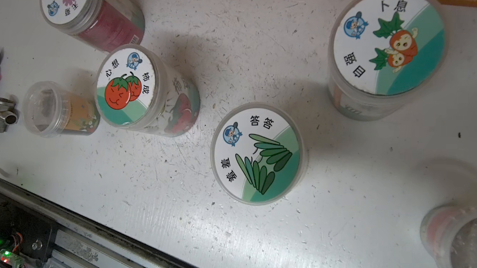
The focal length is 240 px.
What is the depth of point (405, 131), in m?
0.250
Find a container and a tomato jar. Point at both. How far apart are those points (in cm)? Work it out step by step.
Container: pixel (86, 8), depth ≈ 27.4 cm
Tomato jar: pixel (148, 100), depth ≈ 23.9 cm
Offset across the image ≈ 13.6 cm
Depth offset = 27.4 − 23.9 = 3.5 cm
Distance = √(offset across the image² + depth offset²) = √(13.6² + 3.5²) = 14.0 cm
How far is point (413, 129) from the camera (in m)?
0.248
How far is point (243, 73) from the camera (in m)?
0.305
